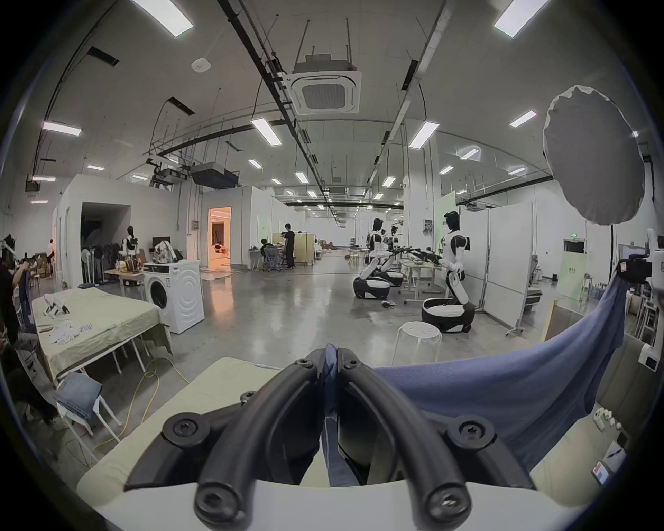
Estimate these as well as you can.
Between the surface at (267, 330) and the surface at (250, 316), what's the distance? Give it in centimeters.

57cm

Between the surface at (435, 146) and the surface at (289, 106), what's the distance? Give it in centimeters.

473cm

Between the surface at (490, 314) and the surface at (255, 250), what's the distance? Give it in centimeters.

699cm

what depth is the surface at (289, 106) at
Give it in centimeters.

310cm

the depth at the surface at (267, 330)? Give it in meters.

2.33m

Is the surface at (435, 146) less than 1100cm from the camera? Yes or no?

yes

